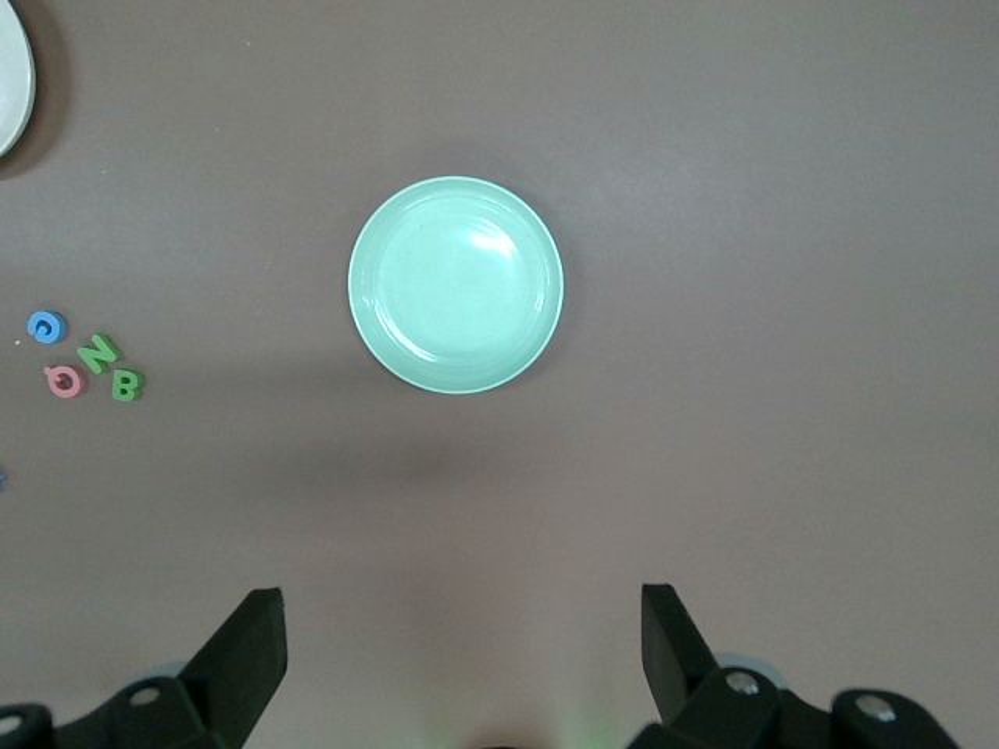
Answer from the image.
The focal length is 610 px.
To fit around the green plate, the fingers should spread 19.9 cm.
